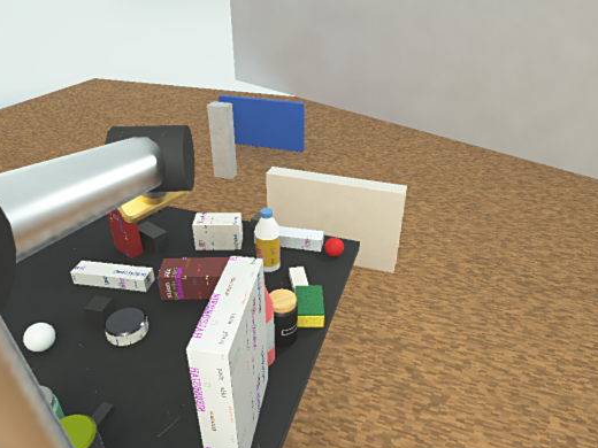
I'd like to know which is nearer the camera: the jar located at <284, 317> or the box located at <217, 231>. Answer: The jar.
What's the straight distance from the box located at <217, 231> over to the jar located at <284, 317>? Round it. Answer: 40cm.
depth from camera for the point at <115, 291>
Round it. Answer: 106cm.
